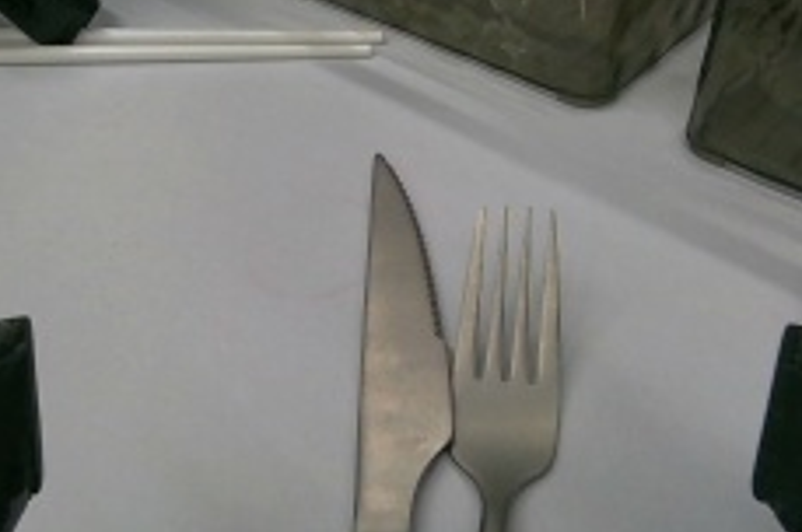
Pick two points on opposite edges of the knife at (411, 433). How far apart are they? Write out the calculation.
True size ≈ 2.0 cm
Edges: (357, 431), (448, 436)
Size in pixels = sqrt((448 - 357)^2 + (436 - 431)^2) = 91 px
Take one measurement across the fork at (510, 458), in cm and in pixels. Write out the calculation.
True size ≈ 2.0 cm
Edges: (453, 458), (551, 458)
Size in pixels = 551 - 453 = 98 px
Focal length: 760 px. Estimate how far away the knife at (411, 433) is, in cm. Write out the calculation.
Distance from the camera = focal length * true size / size in pixels = 760 * 2.0 / 91 = 16.7 cm
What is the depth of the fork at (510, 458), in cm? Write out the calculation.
Distance from the camera = focal length * true size / size in pixels = 760 * 2.0 / 98 = 15.5 cm
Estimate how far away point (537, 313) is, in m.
0.183
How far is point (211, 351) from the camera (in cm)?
19.0
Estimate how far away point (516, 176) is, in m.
0.215
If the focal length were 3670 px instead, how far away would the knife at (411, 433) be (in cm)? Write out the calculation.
Distance from the camera = focal length * true size / size in pixels = 3670 * 2.0 / 91 = 80.7 cm
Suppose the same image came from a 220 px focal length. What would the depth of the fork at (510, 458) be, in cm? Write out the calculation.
Distance from the camera = focal length * true size / size in pixels = 220 * 2.0 / 98 = 4.5 cm
